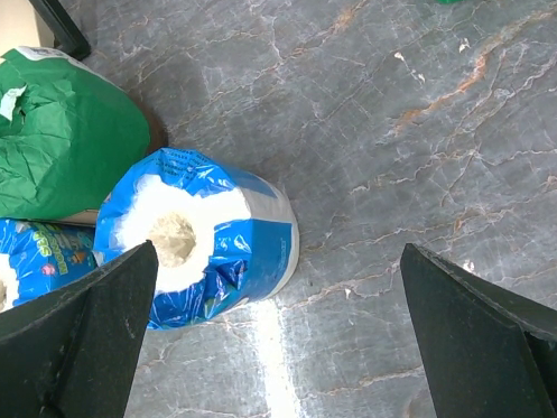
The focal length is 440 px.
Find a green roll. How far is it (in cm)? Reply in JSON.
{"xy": [53, 135], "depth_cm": 28.5}
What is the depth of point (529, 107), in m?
0.310
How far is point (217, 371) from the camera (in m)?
0.357
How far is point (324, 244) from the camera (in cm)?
34.3
